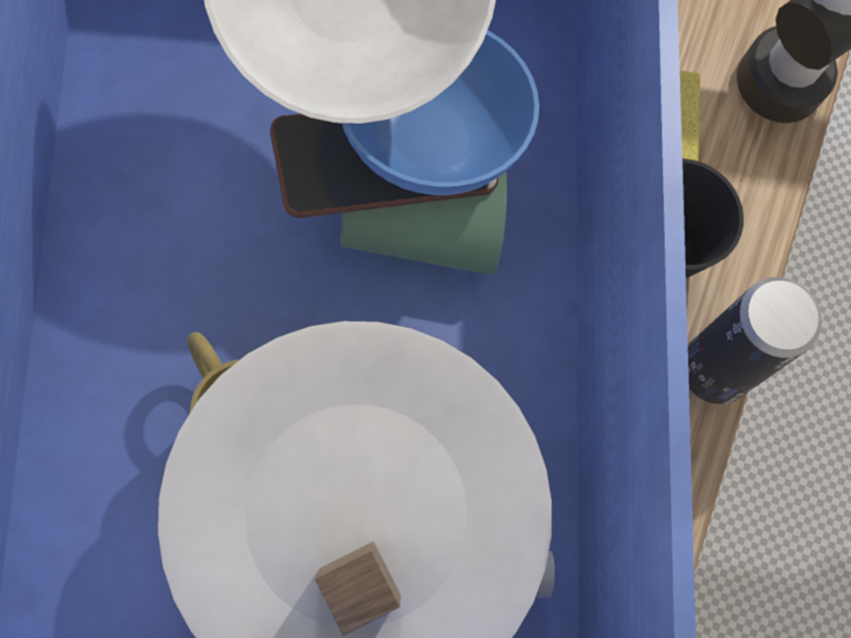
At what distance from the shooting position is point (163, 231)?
95.5 cm

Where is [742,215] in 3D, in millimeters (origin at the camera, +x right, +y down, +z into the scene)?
(217, -71, 929)

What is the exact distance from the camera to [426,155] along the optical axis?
88.0cm

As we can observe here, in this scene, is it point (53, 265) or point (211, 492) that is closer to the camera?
point (211, 492)

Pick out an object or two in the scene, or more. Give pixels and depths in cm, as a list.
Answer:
- block (358, 587): 78.1 cm

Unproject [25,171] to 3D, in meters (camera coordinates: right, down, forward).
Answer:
(-0.254, -0.094, 0.863)

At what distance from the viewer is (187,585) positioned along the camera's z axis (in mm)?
799

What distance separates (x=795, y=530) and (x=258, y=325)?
3.156 ft

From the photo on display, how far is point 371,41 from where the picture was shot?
2.798 feet

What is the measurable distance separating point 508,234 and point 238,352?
0.697 feet

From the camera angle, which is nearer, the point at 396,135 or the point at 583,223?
the point at 396,135

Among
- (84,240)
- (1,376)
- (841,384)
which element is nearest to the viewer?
(1,376)

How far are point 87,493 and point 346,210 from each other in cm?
25.3

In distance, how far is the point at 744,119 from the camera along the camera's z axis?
104.0cm

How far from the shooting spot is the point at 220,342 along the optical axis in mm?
936

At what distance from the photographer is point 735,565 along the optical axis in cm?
165.2

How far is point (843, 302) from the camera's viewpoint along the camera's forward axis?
5.813ft

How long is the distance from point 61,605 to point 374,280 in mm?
303
